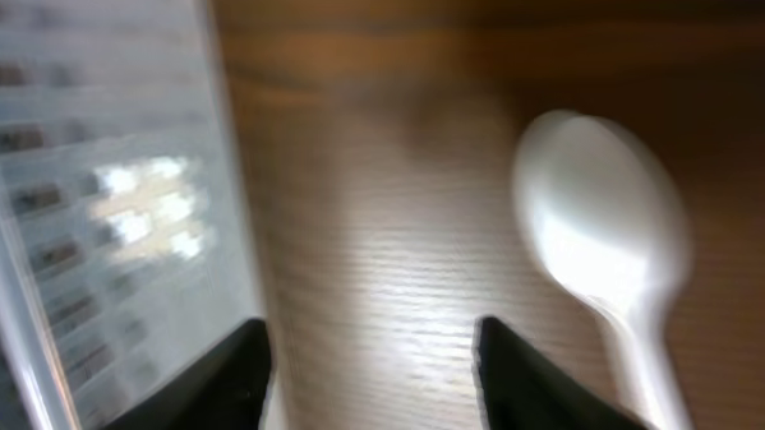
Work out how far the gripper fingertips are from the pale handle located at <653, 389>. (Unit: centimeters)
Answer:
Approximately 11.3 cm
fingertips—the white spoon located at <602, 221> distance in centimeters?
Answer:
Approximately 8.7 cm
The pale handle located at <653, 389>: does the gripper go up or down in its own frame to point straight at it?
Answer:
Down
